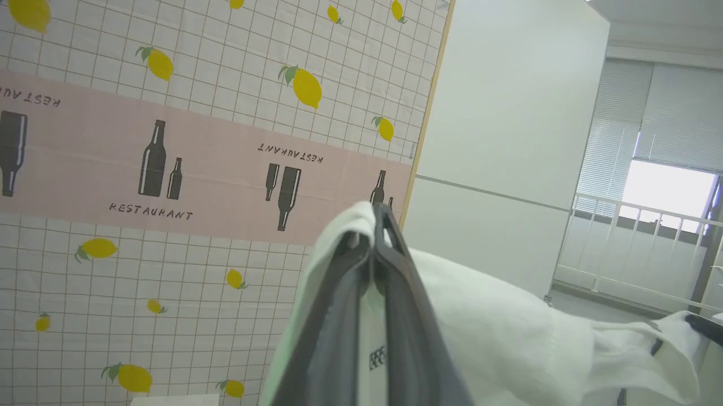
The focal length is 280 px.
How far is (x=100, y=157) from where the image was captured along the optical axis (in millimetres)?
633

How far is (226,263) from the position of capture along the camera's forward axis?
29.87 inches

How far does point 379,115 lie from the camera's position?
85.4 cm

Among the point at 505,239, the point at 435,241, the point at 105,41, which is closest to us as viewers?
the point at 105,41

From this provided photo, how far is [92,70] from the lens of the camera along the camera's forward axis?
60.4 cm

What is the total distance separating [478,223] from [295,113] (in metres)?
0.848

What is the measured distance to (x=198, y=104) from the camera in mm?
687

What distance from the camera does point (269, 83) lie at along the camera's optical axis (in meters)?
0.737

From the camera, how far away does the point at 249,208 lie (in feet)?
2.492

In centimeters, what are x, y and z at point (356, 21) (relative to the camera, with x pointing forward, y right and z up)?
(79.4, -1.1, 49.9)

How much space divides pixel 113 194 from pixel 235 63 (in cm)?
43.9

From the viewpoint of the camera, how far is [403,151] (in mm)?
896

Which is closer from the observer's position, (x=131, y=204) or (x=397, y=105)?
(x=131, y=204)

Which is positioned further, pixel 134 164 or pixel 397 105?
pixel 397 105

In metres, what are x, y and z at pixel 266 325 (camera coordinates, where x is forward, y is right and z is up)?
(0.820, -0.279, -0.396)

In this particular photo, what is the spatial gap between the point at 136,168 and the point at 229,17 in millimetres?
439

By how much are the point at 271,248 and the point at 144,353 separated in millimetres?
439

